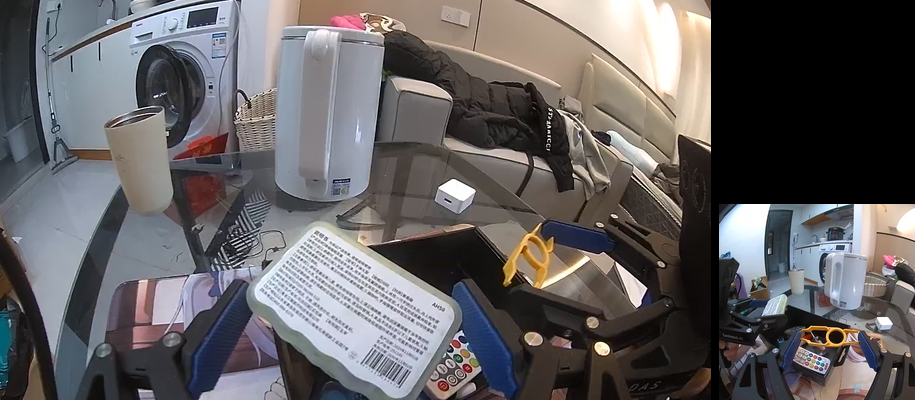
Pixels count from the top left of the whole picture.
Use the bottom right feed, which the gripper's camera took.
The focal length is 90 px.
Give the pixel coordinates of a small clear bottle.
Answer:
[822, 350]

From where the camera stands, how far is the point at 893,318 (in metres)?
0.293

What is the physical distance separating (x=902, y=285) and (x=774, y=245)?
16.122 feet

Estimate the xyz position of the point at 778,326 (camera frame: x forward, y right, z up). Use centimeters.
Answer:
(13.0, -6.1, -3.5)

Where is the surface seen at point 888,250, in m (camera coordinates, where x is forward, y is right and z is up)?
(0.940, 1.046, 0.838)

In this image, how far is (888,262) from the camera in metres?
0.796

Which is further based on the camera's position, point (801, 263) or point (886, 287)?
point (801, 263)

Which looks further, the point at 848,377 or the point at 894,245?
the point at 894,245

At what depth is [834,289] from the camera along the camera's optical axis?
0.335 m

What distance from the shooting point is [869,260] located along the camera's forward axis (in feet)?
3.679

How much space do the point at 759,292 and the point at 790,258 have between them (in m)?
1.447

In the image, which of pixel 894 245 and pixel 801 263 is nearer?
pixel 894 245

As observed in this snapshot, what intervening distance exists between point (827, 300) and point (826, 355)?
0.921 ft

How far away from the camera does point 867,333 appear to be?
0.237 meters

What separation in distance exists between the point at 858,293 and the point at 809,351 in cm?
27.6

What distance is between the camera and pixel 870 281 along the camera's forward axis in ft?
3.204

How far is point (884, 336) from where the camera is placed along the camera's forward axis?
0.218 metres

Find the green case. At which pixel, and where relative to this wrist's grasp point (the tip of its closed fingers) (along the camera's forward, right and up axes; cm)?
[775,304], offset (4.5, -10.1, 4.2)

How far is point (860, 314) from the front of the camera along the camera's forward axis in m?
0.329
